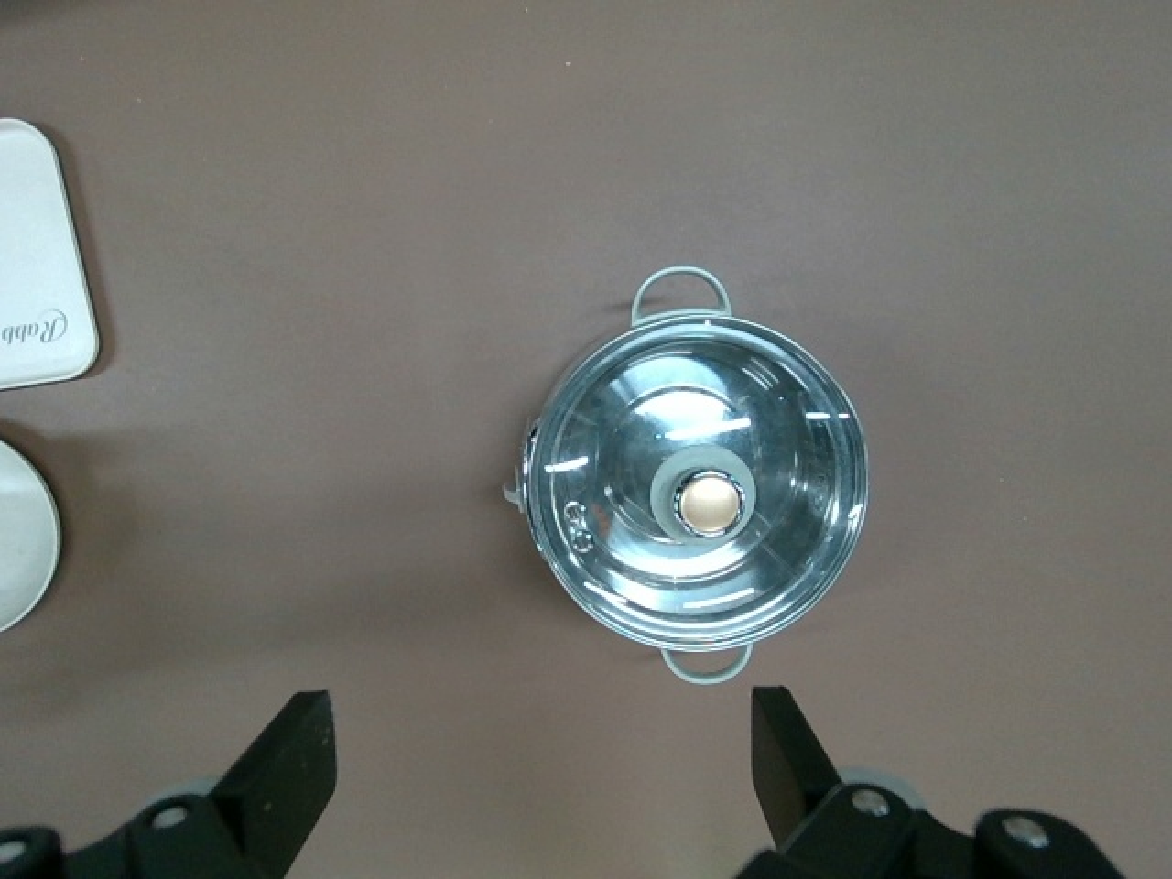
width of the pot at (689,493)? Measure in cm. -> roughly 24.1 centimeters
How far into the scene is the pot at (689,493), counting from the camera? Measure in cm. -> roughly 44.7 centimeters
